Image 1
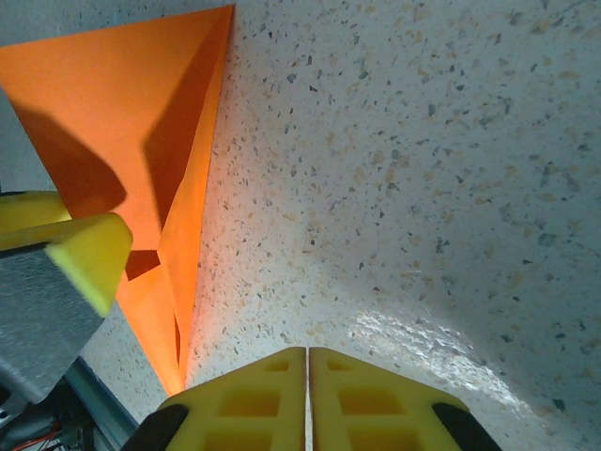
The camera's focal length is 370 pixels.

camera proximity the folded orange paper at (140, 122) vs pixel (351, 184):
pixel (351, 184)
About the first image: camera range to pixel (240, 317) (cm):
17.2
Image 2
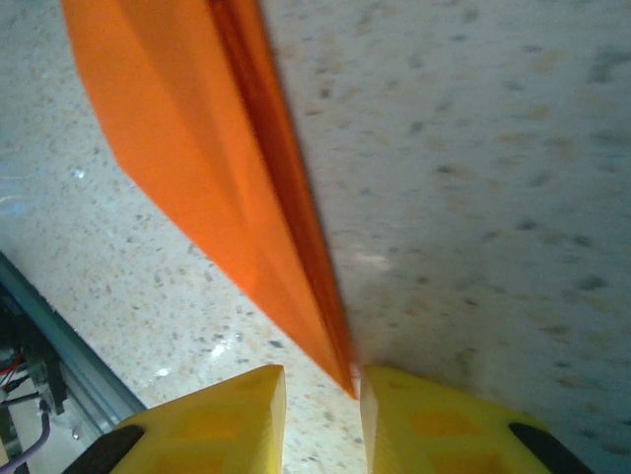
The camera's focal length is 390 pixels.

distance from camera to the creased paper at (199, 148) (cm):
11.4
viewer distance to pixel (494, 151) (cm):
6.3
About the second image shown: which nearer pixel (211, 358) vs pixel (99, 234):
pixel (211, 358)
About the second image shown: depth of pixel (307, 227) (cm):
9.2
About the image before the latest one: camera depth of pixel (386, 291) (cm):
11.7
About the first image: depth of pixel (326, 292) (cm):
13.5
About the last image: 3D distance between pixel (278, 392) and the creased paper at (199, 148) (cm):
7.2
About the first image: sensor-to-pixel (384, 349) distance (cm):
12.0
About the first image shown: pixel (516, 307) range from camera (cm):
9.2
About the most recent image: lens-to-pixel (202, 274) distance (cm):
13.3
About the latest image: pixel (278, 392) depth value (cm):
8.3
